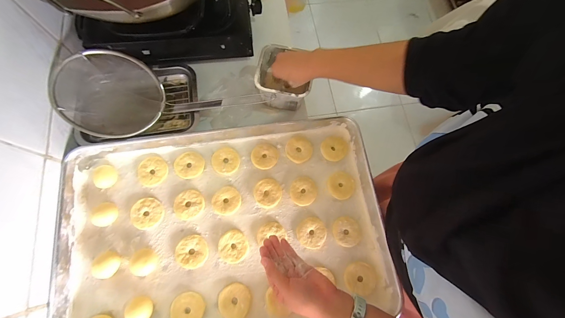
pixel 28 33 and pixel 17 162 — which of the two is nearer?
pixel 17 162

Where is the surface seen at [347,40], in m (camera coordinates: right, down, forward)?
(0.437, -0.794, 1.644)

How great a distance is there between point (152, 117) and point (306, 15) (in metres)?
1.397

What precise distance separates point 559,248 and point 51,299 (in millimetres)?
640

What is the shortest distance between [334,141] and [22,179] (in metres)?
0.568

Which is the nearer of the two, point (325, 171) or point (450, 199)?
point (450, 199)

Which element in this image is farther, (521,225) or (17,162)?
(17,162)

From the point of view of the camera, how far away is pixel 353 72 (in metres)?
0.418

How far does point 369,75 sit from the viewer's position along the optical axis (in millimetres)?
413

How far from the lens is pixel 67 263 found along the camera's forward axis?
442 mm

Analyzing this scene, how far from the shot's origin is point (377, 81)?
41.6cm

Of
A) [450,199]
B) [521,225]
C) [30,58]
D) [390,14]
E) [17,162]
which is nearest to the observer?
[521,225]

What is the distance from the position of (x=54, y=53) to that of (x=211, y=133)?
0.350 meters

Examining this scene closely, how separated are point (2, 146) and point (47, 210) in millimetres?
130

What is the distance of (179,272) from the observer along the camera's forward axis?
46.6cm

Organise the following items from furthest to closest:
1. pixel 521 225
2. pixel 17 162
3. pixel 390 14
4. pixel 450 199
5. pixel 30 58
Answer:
1. pixel 390 14
2. pixel 30 58
3. pixel 17 162
4. pixel 450 199
5. pixel 521 225

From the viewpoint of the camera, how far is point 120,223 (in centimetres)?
49.1

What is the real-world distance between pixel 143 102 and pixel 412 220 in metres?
0.581

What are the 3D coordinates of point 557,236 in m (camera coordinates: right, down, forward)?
(0.168, 0.048, 0.149)

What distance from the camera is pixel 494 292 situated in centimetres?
17.1

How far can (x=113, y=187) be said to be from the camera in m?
0.512

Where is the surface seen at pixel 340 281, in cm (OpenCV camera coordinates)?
(11.1, 23.5, 47.0)

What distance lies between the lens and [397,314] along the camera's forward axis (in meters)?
0.433
